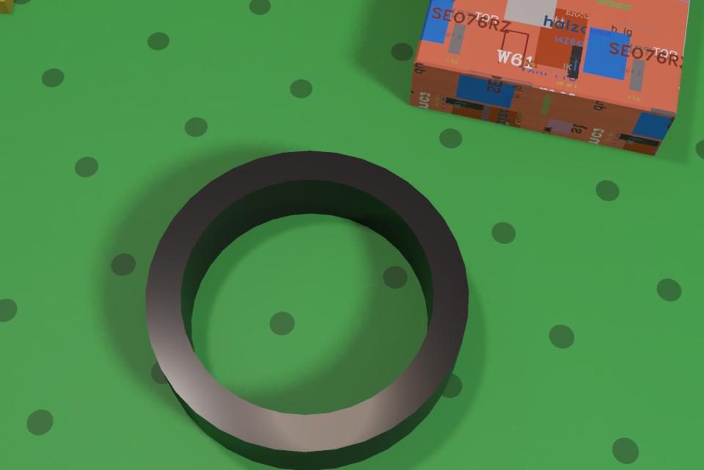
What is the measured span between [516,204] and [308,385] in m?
0.09

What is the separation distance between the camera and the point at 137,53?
0.37 m

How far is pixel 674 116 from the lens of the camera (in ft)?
1.08

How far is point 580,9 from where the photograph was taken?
0.35 meters

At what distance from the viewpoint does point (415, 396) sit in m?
0.29

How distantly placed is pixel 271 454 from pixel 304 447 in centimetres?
1.3

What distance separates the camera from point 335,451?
287mm

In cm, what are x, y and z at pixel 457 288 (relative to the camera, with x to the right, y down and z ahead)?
(3.2, 1.6, 30.5)

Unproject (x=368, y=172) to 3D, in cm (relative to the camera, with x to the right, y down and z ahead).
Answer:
(0.5, -2.0, 32.2)

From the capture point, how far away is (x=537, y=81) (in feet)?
1.10

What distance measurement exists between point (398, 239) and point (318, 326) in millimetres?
38

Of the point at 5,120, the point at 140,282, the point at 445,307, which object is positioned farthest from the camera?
the point at 5,120

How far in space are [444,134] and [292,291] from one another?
3.11 inches

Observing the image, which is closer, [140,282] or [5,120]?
[140,282]

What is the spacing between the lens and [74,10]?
1.242 feet

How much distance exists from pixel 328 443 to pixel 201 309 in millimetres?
69

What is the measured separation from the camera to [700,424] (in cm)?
31.3

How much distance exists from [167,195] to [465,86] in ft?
0.35

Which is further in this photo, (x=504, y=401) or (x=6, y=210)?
(x=6, y=210)

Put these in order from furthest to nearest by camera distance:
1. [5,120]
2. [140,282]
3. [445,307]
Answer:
[5,120] > [140,282] > [445,307]

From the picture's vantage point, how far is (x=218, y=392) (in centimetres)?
29.1

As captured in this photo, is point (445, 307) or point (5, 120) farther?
point (5, 120)

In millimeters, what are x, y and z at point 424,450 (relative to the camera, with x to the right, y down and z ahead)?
(22, 65, 309)
